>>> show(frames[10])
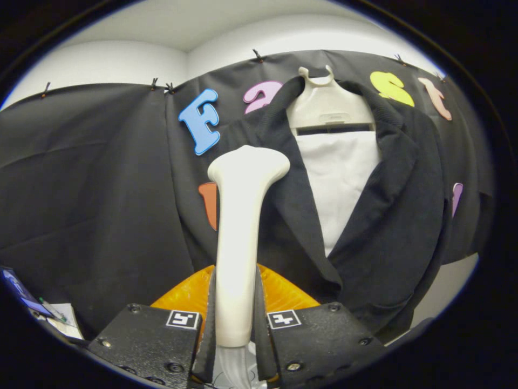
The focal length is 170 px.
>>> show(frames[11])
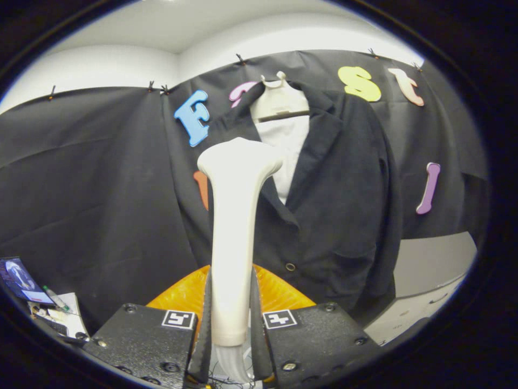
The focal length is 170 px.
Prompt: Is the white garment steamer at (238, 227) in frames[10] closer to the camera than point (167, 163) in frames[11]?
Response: Yes

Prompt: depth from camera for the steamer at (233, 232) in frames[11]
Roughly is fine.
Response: 5 inches

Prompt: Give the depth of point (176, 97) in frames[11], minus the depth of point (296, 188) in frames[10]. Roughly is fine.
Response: 26 inches

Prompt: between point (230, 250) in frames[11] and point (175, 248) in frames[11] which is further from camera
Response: Point (175, 248) in frames[11]

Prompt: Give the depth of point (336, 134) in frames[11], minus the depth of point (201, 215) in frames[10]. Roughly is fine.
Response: -21 inches

